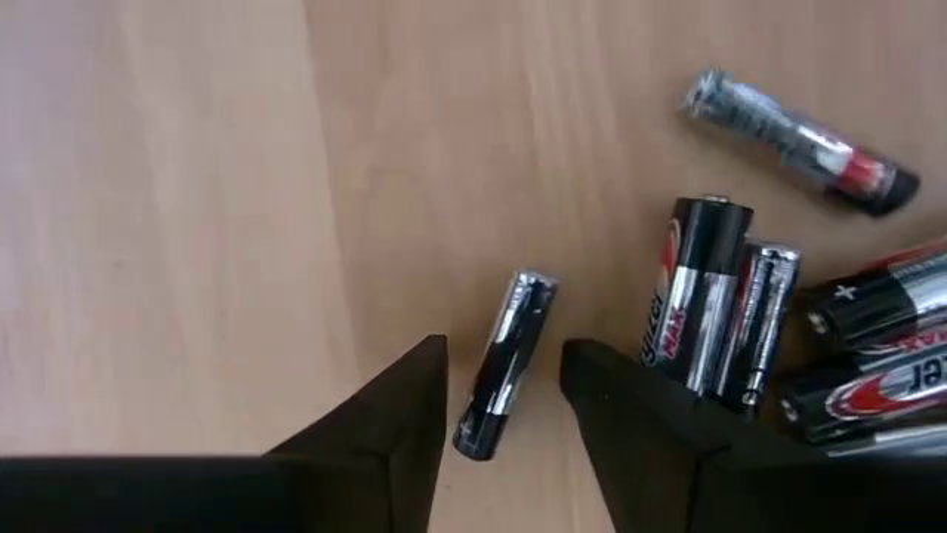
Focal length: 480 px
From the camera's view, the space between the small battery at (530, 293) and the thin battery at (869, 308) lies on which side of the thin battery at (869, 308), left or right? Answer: Left.
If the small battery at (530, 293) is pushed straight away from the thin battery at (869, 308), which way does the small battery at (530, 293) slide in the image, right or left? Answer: Left.
